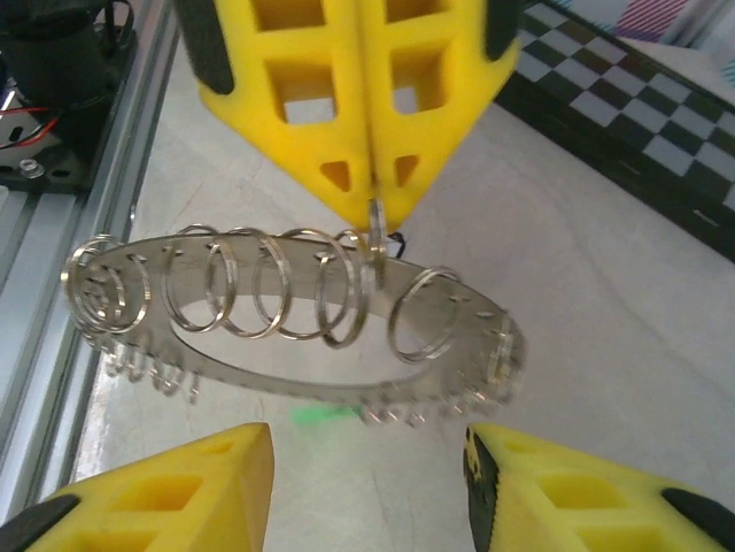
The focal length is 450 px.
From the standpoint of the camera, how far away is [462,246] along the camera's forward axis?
357 millimetres

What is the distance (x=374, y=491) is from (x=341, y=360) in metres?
0.078

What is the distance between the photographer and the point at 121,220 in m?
0.310

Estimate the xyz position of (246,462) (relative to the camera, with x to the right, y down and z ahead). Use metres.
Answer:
(-0.019, 0.031, 0.075)

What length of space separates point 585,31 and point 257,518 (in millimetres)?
612

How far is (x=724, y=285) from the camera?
0.390 meters

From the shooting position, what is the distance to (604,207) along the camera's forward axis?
1.367 feet

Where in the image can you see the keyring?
(287, 301)

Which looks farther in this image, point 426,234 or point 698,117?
point 698,117

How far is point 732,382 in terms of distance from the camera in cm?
33.6

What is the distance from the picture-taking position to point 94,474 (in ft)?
0.742

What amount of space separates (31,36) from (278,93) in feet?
1.023

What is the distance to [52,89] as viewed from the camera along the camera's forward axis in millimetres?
317

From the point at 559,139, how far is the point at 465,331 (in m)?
0.415

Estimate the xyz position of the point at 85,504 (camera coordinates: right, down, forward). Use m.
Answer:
(-0.038, 0.031, 0.062)

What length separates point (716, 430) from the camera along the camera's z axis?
31.0 cm

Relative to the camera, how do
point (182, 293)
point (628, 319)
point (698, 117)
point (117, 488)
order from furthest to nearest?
1. point (698, 117)
2. point (628, 319)
3. point (182, 293)
4. point (117, 488)

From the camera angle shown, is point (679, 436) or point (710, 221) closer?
point (679, 436)
